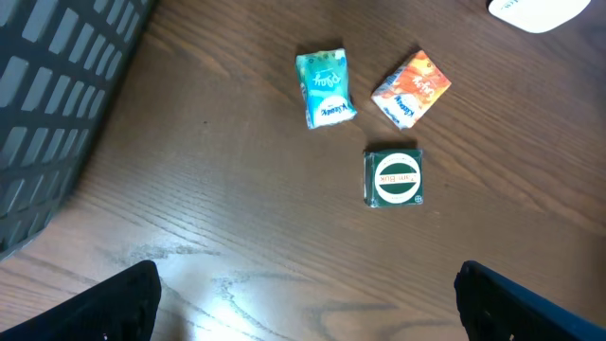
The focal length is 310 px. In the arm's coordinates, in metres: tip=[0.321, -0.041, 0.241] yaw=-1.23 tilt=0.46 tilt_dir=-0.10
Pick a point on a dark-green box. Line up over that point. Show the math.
Dark-green box: at (392, 166)
Spot straight below the gripper: (257, 191)
Offset right in the picture: about 0.145 m
Offset up in the picture: about 0.030 m
Picture right, in the arm's axes = (cos(yaw), sin(yaw)) = (cos(-1.23), sin(-1.23)) = (0.334, -0.942)
Picture up, in the arm's axes = (-sin(yaw), cos(yaw)) = (0.942, 0.334)
Move = offset right * picture right + offset up * picture up = 0.145 * (0.334, -0.942) + 0.030 * (0.942, 0.334) = (0.077, -0.127) m
Goal = tip + move = (0.321, -0.041) + (0.077, -0.127) = (0.398, -0.168) m
Distance to move = sqrt(0.077^2 + (-0.127)^2) = 0.149 m
Lined up before moving (within 0.02 m)? 0.149 >= 0.02, so no
